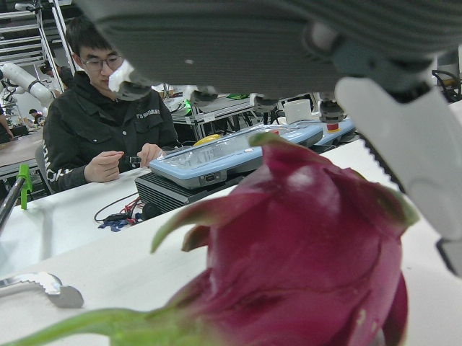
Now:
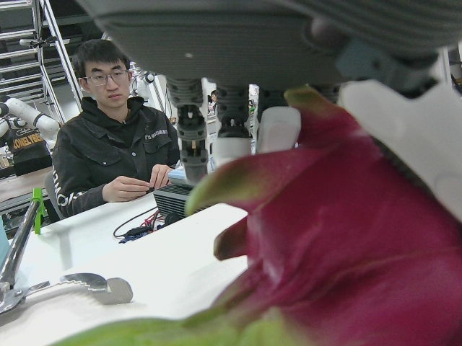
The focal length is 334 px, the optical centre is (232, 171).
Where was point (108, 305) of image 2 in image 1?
[62, 309]
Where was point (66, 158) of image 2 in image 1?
[57, 134]
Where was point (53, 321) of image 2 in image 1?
[11, 319]
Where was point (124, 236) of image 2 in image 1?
[103, 221]
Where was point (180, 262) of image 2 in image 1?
[134, 269]
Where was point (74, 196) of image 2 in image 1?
[61, 173]
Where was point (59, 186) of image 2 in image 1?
[49, 161]
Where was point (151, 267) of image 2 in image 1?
[107, 272]
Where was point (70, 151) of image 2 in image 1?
[61, 126]
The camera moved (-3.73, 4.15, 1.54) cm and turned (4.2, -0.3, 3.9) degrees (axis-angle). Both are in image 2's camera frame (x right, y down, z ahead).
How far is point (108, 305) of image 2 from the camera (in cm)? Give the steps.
In image 1: (62, 309)
Lens distortion: small
Without the rotation = (62, 309) rotated by (-4.2, 0.3, -3.9) degrees = (69, 350)
Disparity in y = 350 - 305 = 45 px
Pixels from centre = 350 - 171 = 179 px
Depth = (focal length * move down - pixels from centre * move ahead) / disparity = (334 * 4.15 - 179 * 1.54) / 45 = (1386.1 - 275.66) / 45 = 1110.44 / 45 = 24.7 cm
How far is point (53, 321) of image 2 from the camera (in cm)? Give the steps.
In image 1: (11, 319)
Lens distortion: small
Without the rotation = (11, 319) rotated by (-4.2, 0.3, -3.9) degrees = (17, 364)
Disparity in y = 364 - 321 = 43 px
Pixels from centre = 364 - 171 = 193 px
Depth = (focal length * move down - pixels from centre * move ahead) / disparity = (334 * 4.15 - 193 * 1.54) / 43 = (1386.1 - 297.22) / 43 = 1088.88 / 43 = 25.3 cm
